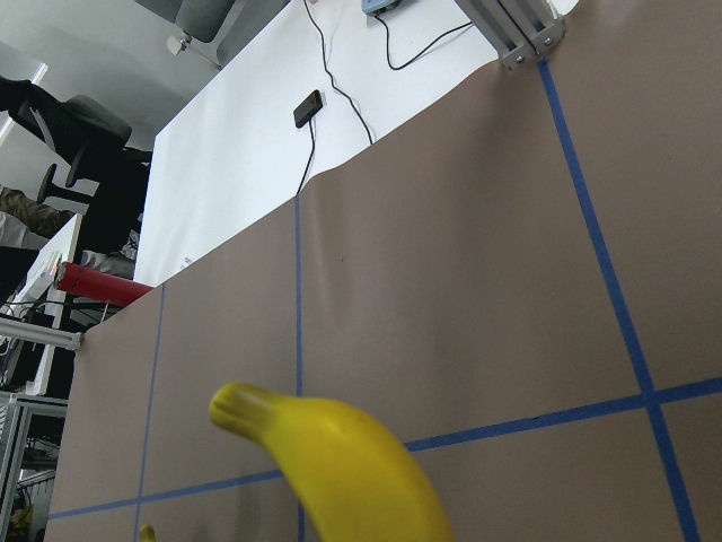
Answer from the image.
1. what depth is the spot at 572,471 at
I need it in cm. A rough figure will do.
42cm
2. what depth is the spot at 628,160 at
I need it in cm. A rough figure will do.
46cm
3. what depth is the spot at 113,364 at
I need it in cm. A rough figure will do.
109cm
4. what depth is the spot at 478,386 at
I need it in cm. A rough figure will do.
50cm
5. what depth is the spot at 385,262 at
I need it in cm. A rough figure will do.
63cm
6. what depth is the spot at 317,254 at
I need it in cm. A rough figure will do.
73cm
